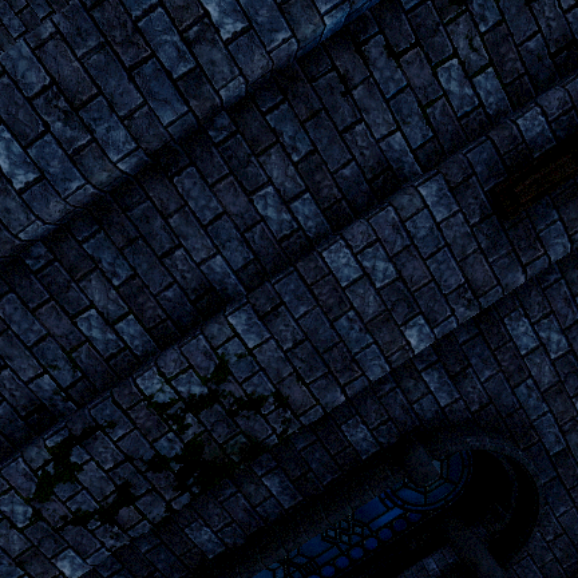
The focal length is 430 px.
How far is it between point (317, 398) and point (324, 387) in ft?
0.29

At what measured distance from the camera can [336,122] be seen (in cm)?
303

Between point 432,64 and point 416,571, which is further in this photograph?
point 416,571

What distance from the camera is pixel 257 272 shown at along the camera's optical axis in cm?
308

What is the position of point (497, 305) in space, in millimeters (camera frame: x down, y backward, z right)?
(144, -3311, 1592)

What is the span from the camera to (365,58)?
3007 millimetres

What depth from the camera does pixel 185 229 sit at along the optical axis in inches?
118

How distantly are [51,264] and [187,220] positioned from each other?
972 millimetres

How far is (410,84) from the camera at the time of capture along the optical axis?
3.06 metres

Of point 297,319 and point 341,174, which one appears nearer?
point 297,319

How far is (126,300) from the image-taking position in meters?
3.00

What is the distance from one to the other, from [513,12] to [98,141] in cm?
282

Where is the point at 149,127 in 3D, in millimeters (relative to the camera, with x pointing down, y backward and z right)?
(-934, -2625, -827)

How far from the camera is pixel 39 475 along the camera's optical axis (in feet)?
9.10

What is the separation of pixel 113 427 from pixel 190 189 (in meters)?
1.69

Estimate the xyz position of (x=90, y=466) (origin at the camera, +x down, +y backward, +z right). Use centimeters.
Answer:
(122, -281, -137)

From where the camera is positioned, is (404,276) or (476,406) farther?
(476,406)

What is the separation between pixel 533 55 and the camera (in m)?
3.13

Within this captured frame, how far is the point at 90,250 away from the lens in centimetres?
294

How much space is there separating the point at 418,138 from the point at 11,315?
10.1 feet

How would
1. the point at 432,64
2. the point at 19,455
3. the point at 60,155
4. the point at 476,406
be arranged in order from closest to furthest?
1. the point at 60,155
2. the point at 19,455
3. the point at 432,64
4. the point at 476,406

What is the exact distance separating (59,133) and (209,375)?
5.57 ft

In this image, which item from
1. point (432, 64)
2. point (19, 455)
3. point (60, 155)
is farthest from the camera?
point (432, 64)
